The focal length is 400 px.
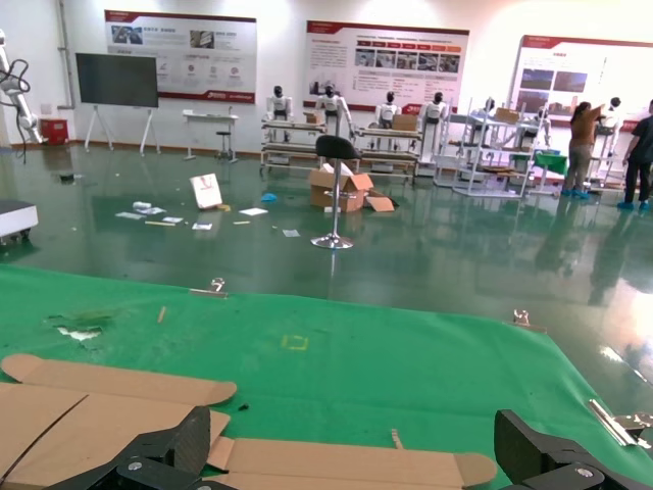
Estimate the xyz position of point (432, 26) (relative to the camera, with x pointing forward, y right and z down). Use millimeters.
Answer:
(4641, 1211, -2594)

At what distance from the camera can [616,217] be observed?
424.8 centimetres

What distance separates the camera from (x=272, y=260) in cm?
283.5

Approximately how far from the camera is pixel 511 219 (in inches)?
159.37

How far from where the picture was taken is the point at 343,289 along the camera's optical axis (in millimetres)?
2486

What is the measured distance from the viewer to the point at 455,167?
5055 mm

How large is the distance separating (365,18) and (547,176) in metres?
2.963

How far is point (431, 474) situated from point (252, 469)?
0.184m

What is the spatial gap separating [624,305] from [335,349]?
256.9 centimetres

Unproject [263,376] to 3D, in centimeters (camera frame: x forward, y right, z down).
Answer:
(54.6, -8.9, 17.6)

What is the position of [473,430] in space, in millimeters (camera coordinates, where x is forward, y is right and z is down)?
(476, 174, 219)

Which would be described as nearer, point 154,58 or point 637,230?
point 637,230

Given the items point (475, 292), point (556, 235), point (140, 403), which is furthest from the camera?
point (556, 235)

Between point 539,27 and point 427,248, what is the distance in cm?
319.3

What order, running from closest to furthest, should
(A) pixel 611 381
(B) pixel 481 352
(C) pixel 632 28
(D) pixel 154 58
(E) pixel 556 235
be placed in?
(B) pixel 481 352 → (A) pixel 611 381 → (E) pixel 556 235 → (C) pixel 632 28 → (D) pixel 154 58

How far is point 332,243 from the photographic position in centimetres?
324.6

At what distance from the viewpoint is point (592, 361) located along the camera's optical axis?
1.854 m

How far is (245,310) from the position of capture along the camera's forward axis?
0.714 meters

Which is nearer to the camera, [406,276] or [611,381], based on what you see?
[611,381]

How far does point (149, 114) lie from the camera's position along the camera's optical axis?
5.372 metres

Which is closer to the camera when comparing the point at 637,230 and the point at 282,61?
the point at 637,230

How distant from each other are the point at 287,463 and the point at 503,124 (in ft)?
16.339

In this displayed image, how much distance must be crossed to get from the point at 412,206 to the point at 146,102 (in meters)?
3.805
